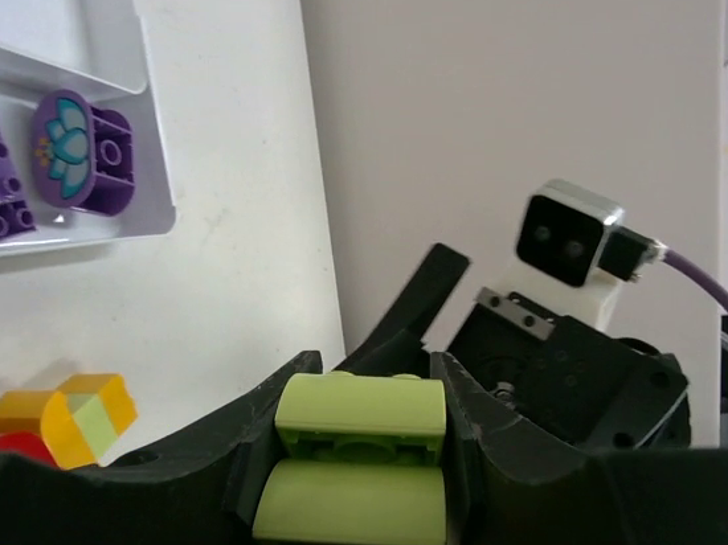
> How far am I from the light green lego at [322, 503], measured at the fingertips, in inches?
2.5
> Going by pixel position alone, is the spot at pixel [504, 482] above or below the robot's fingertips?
below
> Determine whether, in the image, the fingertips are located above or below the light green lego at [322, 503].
above
